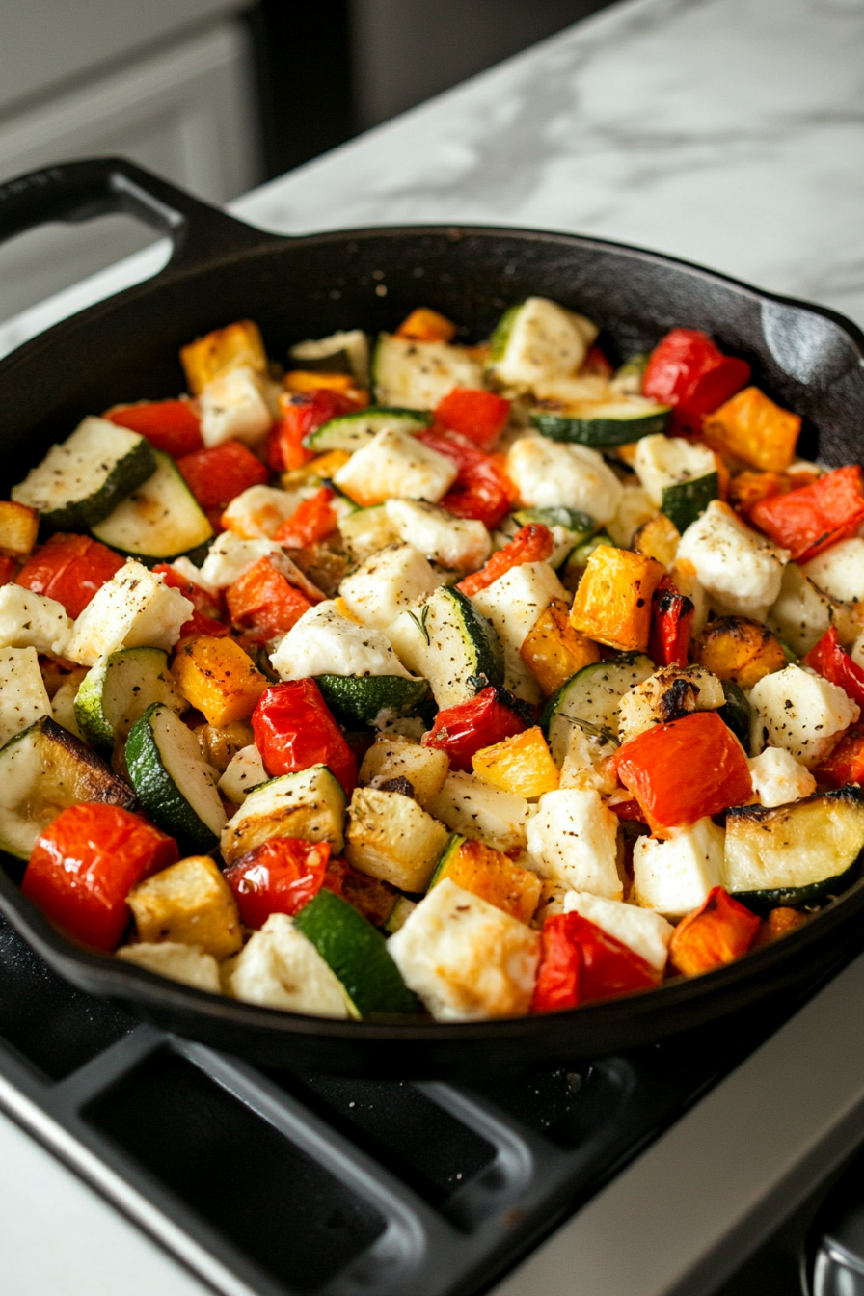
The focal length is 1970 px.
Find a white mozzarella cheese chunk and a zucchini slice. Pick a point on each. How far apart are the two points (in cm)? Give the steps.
White mozzarella cheese chunk: at (467, 957), depth ≈ 54.3 cm
Zucchini slice: at (174, 779), depth ≈ 59.3 cm
Gap in the image plane ≈ 9.8 cm
Depth gap = 59.3 - 54.3 = 5.0 cm
Straight-line distance = sqrt(gap in the image plane^2 + depth gap^2) = sqrt(9.8^2 + 5.0^2) = 11.0 cm
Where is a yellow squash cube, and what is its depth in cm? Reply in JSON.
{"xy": [188, 907], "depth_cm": 56.0}
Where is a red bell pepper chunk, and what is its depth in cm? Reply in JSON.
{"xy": [94, 869], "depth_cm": 56.3}
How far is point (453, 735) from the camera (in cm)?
63.0
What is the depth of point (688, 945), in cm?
56.6
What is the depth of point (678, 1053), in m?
0.565
